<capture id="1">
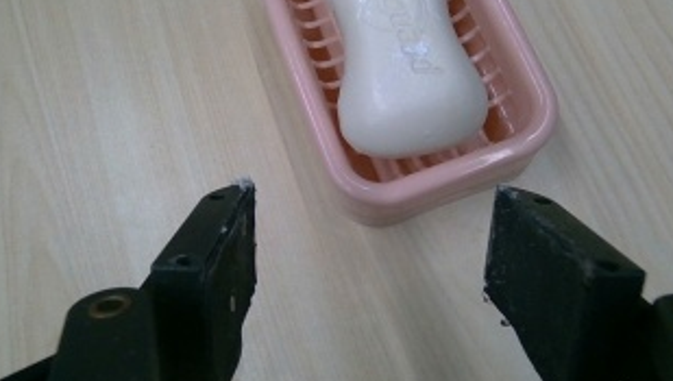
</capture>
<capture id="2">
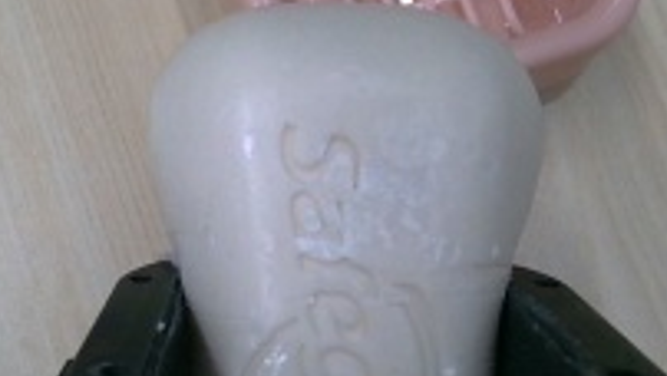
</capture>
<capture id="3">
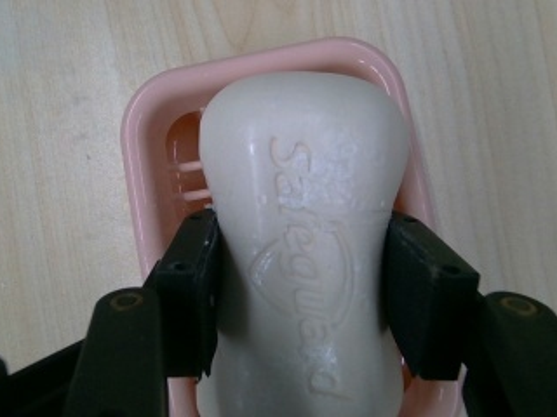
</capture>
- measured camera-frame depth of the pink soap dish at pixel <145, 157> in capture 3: 11 cm.
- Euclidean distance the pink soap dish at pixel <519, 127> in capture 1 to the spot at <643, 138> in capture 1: 6 cm.
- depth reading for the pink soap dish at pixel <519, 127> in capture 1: 18 cm.
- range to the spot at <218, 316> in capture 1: 7 cm.
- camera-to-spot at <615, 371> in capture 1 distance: 7 cm.
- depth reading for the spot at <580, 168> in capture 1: 19 cm.
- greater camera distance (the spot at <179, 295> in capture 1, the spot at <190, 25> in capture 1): The spot at <190, 25> in capture 1.
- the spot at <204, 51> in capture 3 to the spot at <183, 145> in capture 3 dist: 5 cm.
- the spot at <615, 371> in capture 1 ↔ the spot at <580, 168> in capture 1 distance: 14 cm.
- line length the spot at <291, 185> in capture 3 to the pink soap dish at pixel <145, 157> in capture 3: 6 cm.
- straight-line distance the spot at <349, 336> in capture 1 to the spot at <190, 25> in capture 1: 16 cm.
